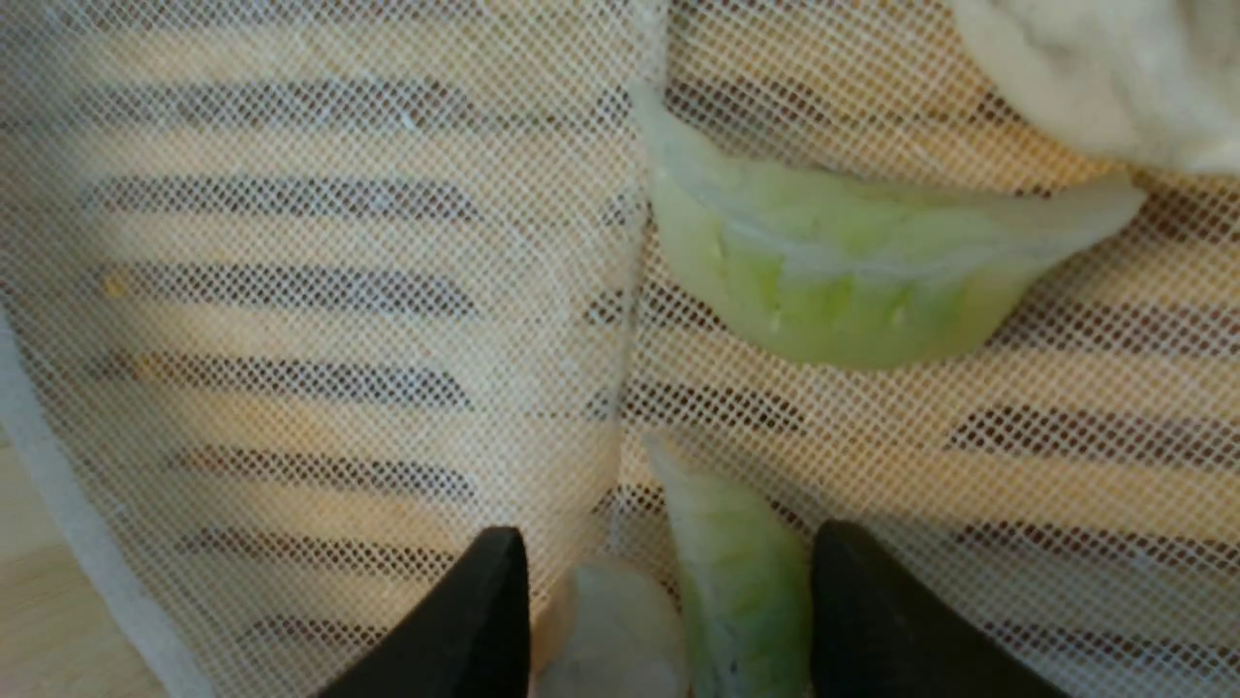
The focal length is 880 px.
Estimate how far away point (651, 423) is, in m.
0.120
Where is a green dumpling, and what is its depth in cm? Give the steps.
Location: (740, 580)
Edges: (679, 575), (809, 550)
Span in the image = sqrt((809 - 679)^2 + (575 - 550)^2) = 132 px
Actual span ≈ 1.8 cm
Depth = focal length * actual span / span in the image = 880 * 1.8 / 132 = 12.0 cm
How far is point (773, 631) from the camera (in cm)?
11.0
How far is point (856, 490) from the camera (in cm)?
11.5
